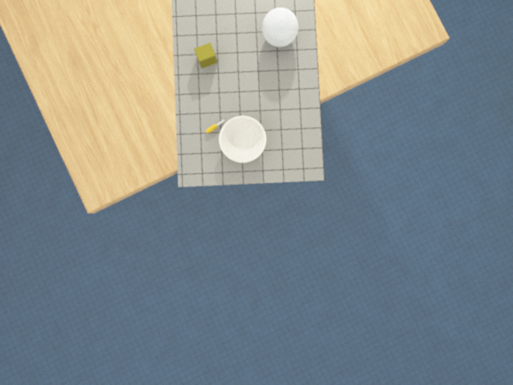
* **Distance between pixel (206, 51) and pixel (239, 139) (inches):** 7
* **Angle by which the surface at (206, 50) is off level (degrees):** 0
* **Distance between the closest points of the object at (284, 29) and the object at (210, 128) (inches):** 7
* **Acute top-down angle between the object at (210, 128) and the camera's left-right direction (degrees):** 34
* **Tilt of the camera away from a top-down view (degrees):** 3
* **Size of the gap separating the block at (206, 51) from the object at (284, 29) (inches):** 4
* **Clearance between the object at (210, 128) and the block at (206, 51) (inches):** 4
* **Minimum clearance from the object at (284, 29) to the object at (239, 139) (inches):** 6
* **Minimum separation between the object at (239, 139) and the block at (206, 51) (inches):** 5
